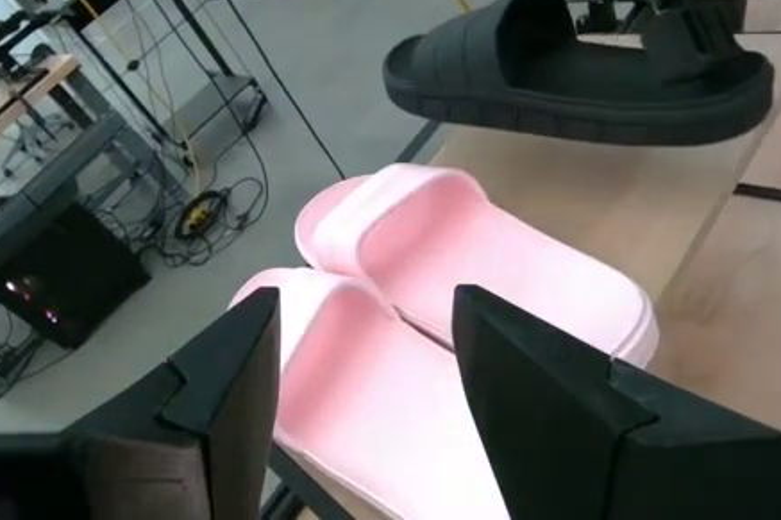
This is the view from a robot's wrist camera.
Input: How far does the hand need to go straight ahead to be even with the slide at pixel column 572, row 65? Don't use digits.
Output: twenty-five centimetres
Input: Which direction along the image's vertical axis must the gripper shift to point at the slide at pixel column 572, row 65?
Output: up
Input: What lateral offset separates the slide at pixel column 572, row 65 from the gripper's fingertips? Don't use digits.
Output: right fourteen centimetres
